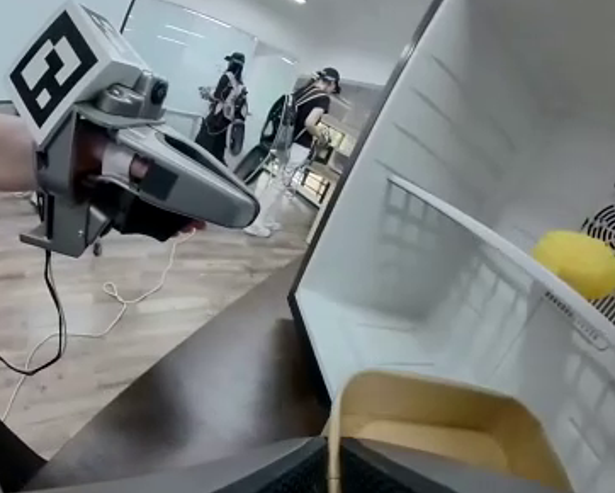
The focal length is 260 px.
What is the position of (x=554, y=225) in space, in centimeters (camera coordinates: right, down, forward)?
(28.8, -4.1, 23.0)

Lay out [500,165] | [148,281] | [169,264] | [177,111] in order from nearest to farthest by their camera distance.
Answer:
[500,165] → [148,281] → [169,264] → [177,111]

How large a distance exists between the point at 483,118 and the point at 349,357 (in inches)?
12.46

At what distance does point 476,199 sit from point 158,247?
2022mm

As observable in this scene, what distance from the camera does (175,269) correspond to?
1.68 metres

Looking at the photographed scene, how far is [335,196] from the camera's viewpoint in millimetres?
292

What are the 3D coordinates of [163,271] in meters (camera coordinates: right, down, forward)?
(-0.955, 0.132, 1.618)

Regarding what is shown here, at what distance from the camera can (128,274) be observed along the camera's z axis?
1458 mm

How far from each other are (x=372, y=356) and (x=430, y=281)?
15.6 cm

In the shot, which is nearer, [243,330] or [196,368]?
[196,368]

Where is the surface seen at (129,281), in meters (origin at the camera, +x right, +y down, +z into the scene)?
(-1.077, 0.166, 1.411)

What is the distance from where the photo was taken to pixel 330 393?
205 mm

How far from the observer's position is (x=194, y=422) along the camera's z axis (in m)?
0.18

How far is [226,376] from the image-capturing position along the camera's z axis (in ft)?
0.79

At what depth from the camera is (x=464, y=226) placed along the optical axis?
0.17 metres

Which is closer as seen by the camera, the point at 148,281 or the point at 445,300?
the point at 445,300

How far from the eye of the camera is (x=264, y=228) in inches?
103.78

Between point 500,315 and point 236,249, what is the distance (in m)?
2.14

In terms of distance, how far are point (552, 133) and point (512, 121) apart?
0.218ft

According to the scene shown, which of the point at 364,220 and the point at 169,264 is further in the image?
the point at 169,264

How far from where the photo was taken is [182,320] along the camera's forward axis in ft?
4.29

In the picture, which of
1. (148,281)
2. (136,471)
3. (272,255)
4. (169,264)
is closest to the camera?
(136,471)

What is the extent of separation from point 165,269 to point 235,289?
489 millimetres
